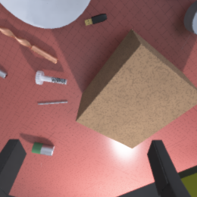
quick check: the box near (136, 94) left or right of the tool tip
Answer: I'm going with right.
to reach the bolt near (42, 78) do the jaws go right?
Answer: No.
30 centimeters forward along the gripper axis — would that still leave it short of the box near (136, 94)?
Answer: No.
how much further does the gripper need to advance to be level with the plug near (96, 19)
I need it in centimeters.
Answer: The plug near (96, 19): 21.0 centimeters.
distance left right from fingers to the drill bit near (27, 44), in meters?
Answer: 0.125 meters to the left, more or less.
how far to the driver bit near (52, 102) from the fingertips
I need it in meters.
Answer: About 0.278 meters.
